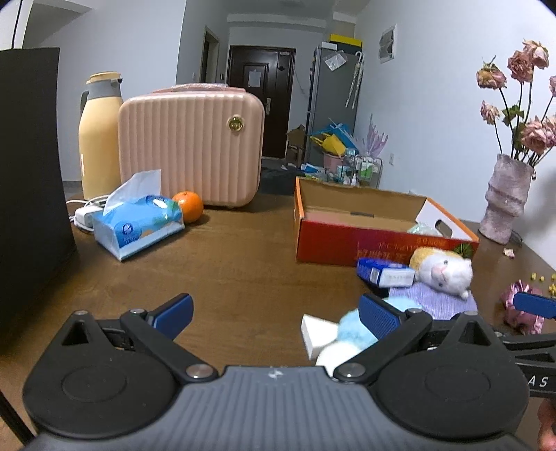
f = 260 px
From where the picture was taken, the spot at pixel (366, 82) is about 2.374 meters away.
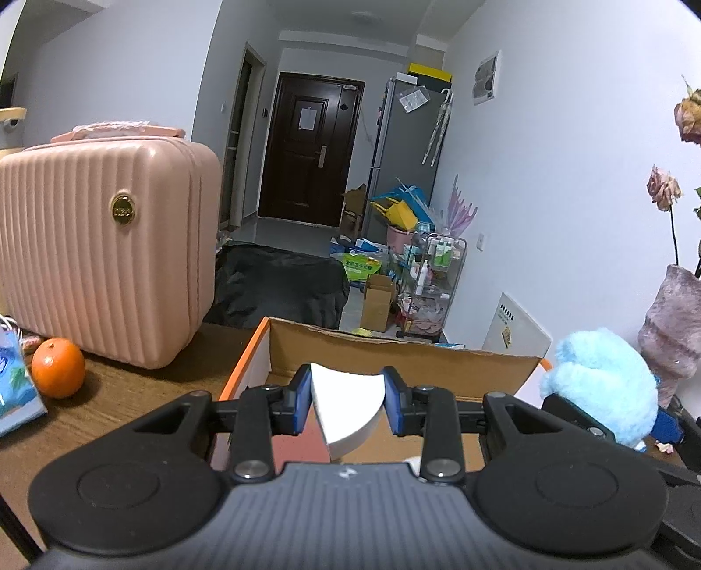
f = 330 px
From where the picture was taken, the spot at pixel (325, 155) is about 4.211 meters away.
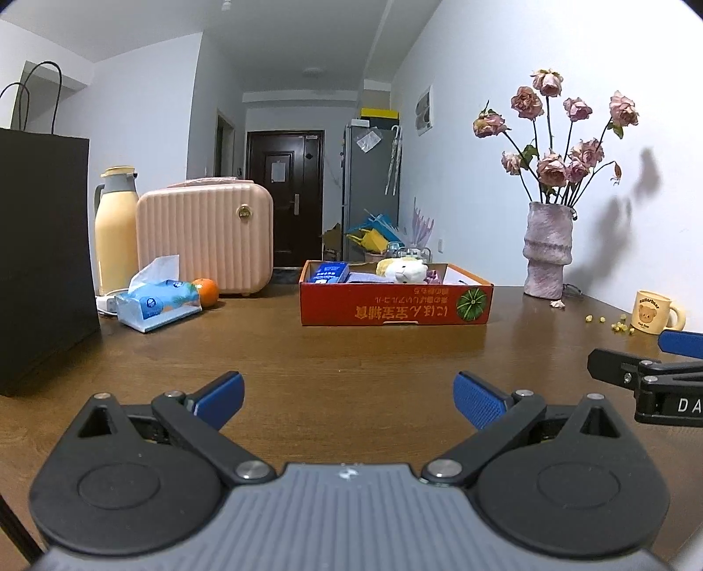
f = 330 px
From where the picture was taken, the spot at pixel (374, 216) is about 3.047 meters away.
